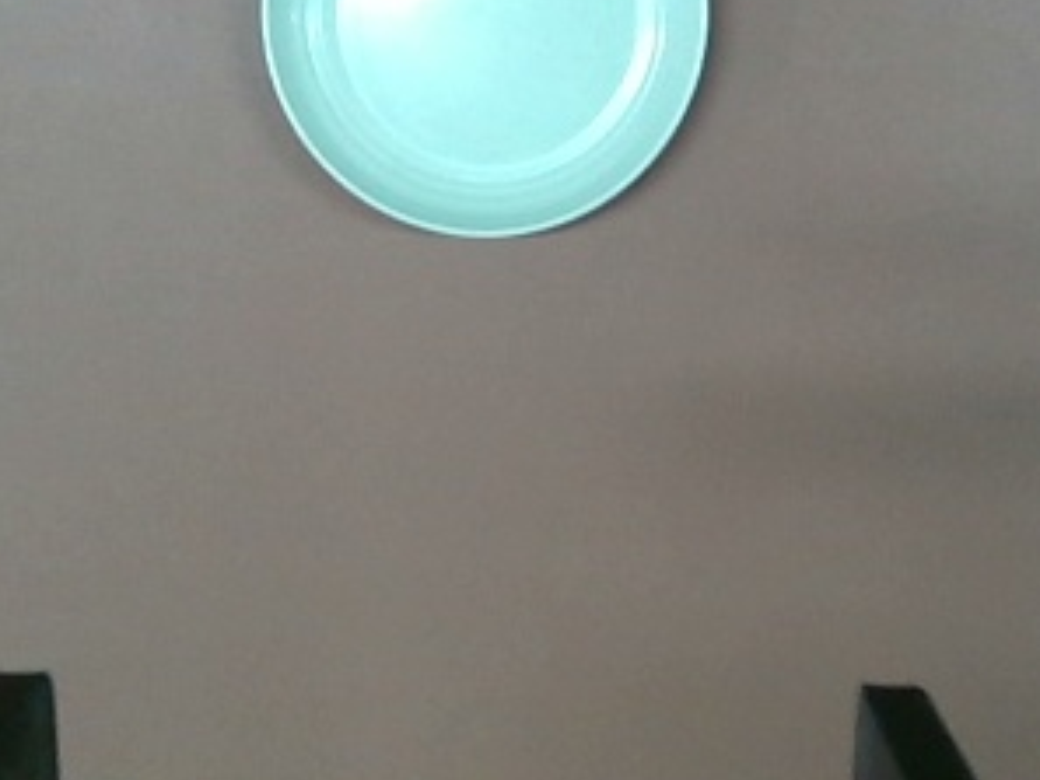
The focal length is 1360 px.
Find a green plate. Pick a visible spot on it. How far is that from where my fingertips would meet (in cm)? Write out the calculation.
Where the fingertips would meet: pixel (458, 751), depth ~ 16.4 cm
Green plate: pixel (488, 12), depth ~ 62.4 cm
Ahead = object depth - fingertip depth = 62.4 - 16.4 = 46.0 cm
Right of the fingertips ~ -1.5 cm
Down from the fingertips ~ -16.6 cm
Straight-line distance = sqrt(ahead**2 + right**2 + down**2) = sqrt(46.0**2 + (-1.5)**2 + (-16.6)**2) = 48.9 cm
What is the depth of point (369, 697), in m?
0.679
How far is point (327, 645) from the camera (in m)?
0.675
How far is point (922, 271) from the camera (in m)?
0.645
